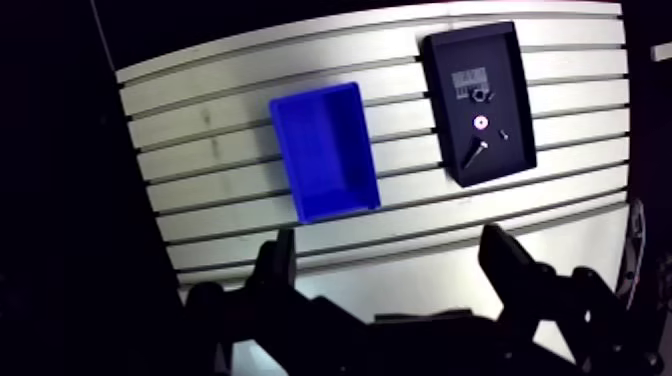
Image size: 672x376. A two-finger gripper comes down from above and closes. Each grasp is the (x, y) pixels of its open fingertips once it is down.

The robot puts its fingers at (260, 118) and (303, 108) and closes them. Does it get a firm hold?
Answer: No

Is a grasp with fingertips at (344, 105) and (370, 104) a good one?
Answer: No

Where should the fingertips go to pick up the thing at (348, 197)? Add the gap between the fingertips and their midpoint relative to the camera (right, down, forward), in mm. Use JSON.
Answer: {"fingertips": [[279, 163], [301, 158]], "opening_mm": 29, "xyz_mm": [-38, -38, 474]}

